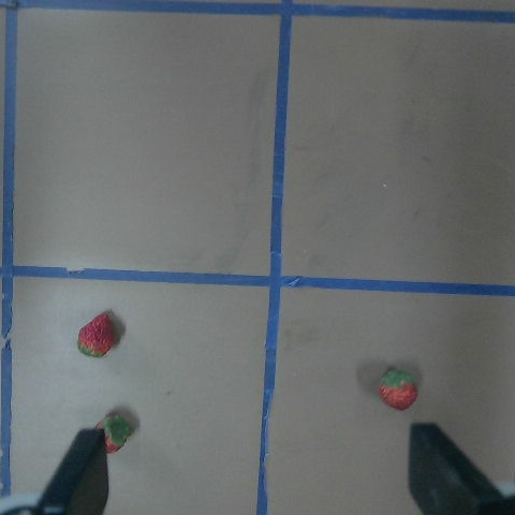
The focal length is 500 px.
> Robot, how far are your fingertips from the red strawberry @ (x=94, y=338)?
Approximately 0.298m.
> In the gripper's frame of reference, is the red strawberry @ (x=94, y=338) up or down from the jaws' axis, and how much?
Down by 0.040m.
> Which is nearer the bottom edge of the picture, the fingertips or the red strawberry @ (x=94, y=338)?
The fingertips.
